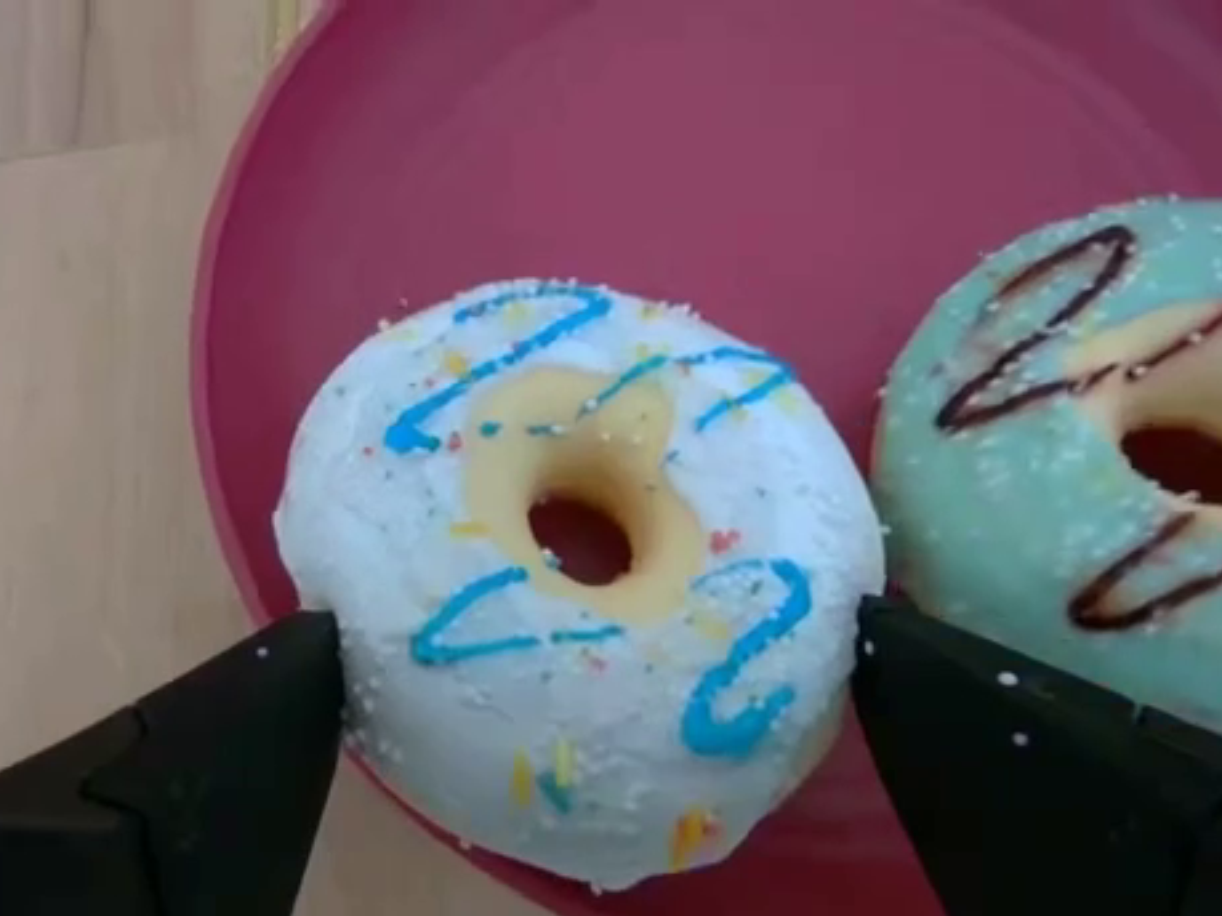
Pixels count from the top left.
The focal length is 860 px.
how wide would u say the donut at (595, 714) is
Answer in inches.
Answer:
2.7
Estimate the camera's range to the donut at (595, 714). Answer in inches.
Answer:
3.5
